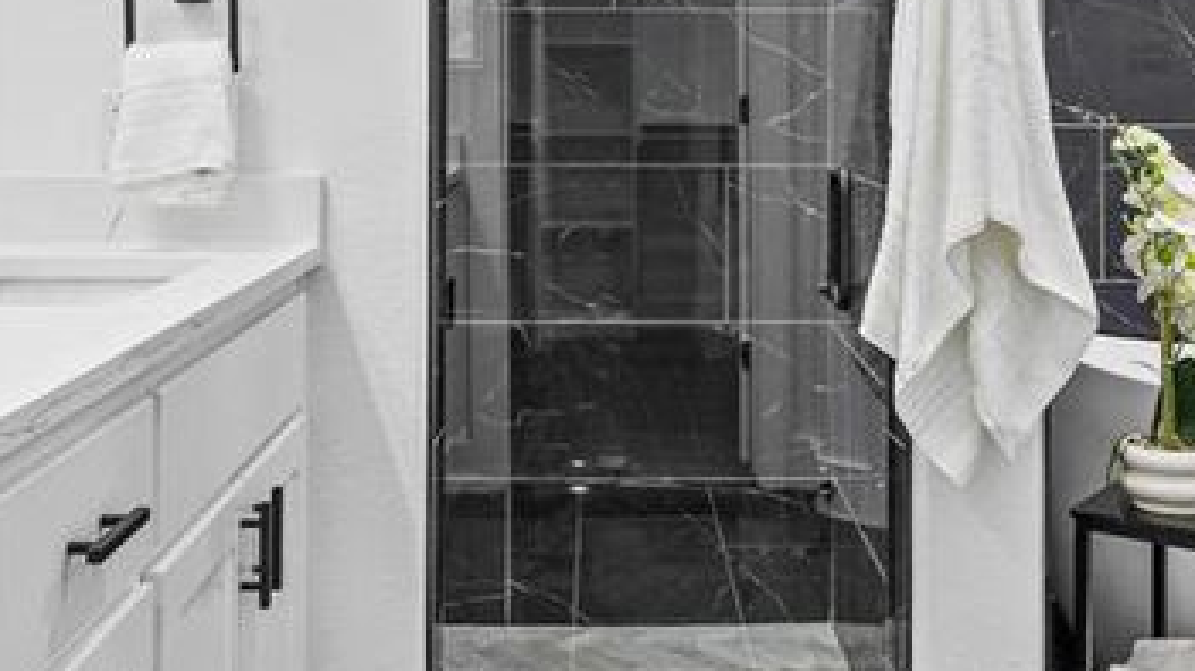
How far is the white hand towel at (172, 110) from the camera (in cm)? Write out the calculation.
Endpoints: (173, 38), (173, 200)
Physical span ~ 23.1 cm
Span in the image = 200 - 38 = 162 px
Focal length ~ 1540 px
Depth = focal length * physical span / span in the image = 1540 * 23.1 / 162 = 219.6 cm
